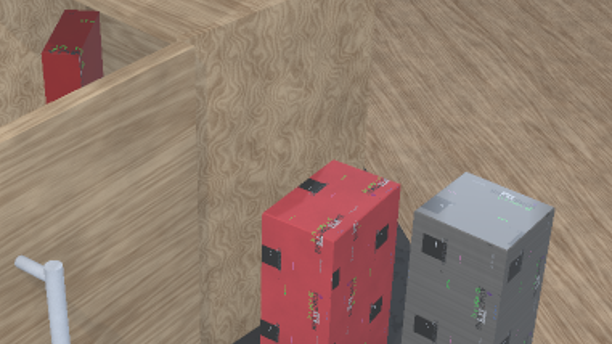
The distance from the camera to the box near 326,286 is 0.811 metres.
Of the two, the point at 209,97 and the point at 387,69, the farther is the point at 387,69.
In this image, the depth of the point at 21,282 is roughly 0.699 metres.
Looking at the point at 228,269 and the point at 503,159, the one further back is the point at 503,159.
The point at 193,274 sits 0.860 metres from the camera.
